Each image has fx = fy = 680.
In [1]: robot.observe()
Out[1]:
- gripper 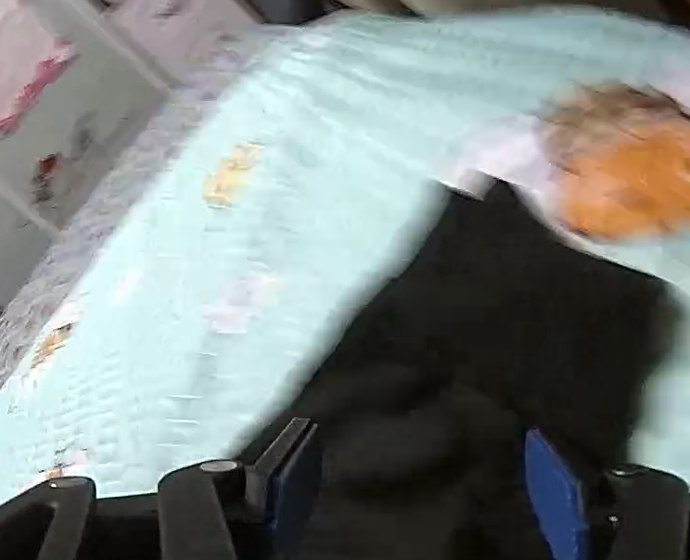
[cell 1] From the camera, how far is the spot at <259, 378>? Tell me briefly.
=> Around 281mm.
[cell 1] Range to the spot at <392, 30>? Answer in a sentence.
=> I'd estimate 447mm.
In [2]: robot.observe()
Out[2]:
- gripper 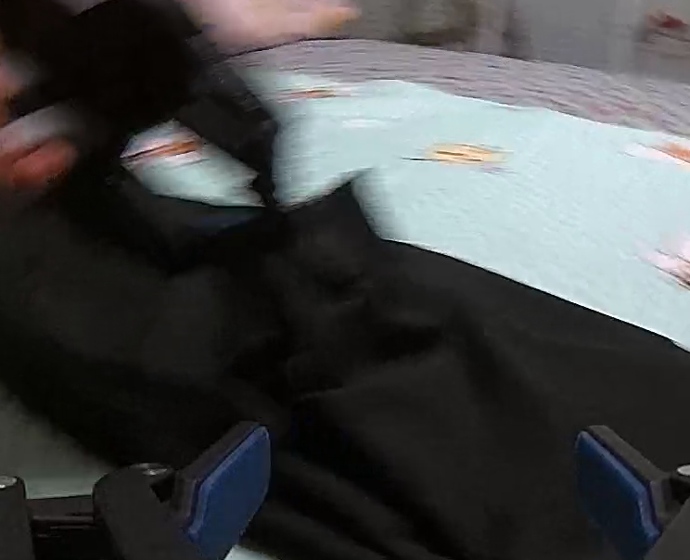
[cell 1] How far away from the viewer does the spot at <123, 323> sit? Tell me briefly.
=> Close to 524mm.
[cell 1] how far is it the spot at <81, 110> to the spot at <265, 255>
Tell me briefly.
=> approx 2476mm
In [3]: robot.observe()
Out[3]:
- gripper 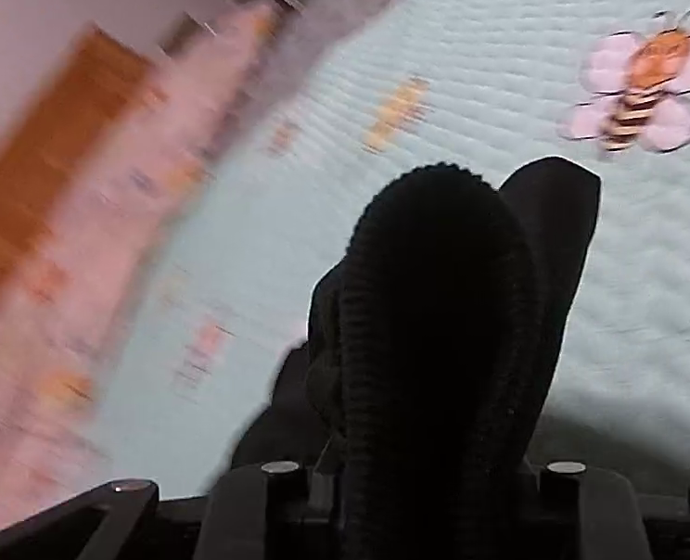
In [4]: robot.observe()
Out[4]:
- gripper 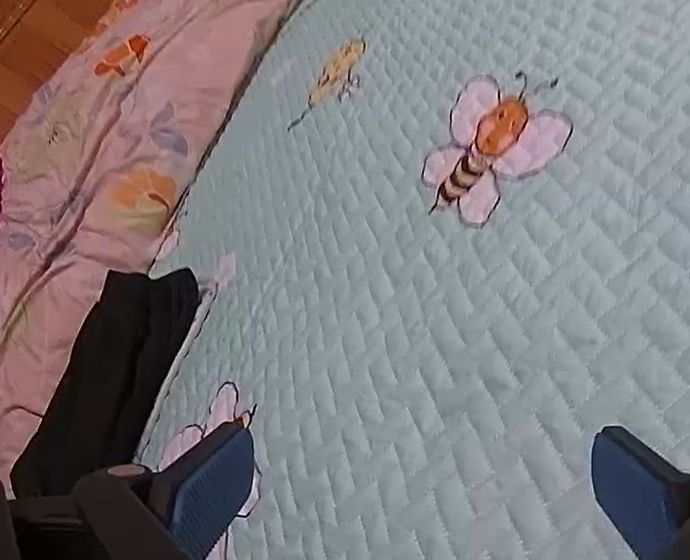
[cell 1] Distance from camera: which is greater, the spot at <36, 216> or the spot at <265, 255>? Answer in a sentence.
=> The more distant is the spot at <36, 216>.
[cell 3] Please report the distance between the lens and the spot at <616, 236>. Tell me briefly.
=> Roughly 313mm.
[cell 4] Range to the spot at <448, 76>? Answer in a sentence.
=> It's roughly 560mm from the lens.
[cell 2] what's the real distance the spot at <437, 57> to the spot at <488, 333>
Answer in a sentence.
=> They're about 1506mm apart.
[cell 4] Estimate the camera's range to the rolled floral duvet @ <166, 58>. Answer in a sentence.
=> It's about 1067mm away.
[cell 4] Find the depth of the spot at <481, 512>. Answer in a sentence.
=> The depth is 299mm.
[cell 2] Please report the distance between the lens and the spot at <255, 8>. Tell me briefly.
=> Approximately 1778mm.
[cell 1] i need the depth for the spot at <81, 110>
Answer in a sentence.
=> It's roughly 2533mm from the lens.
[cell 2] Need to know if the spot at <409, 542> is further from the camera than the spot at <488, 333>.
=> No.
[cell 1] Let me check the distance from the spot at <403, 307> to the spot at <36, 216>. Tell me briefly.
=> 2718mm
